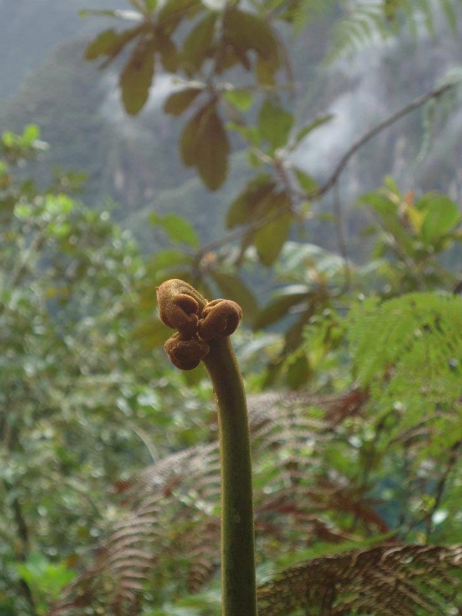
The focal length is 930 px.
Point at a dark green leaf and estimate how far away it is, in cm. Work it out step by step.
Pixel: (137, 77)
Edges: (129, 114), (145, 43)
Span in pixels = sqrt((145 - 129)^2 + (114 - 43)^2) = 73 px
Real span ≈ 7.0 cm
Distance from the camera = focal length * real span / span in pixels = 930 * 7.0 / 73 = 89.2 cm
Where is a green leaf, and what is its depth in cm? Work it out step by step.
Pixel: (206, 146)
Edges: (201, 109), (212, 190)
Span in pixels = sqrt((212 - 201)^2 + (190 - 109)^2) = 82 px
Real span ≈ 8.4 cm
Distance from the camera = focal length * real span / span in pixels = 930 * 8.4 / 82 = 95.3 cm
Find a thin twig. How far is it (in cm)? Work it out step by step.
Pixel: (331, 178)
Edges: (194, 260), (452, 83)
Span in pixels = sqrt((452 - 194)^2 + (260 - 83)^2) = 313 px
Real span ≈ 27.7 cm
Distance from the camera = focal length * real span / span in pixels = 930 * 27.7 / 313 = 82.3 cm
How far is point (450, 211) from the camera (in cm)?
88.4
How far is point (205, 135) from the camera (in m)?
0.952
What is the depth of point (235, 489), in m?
0.391
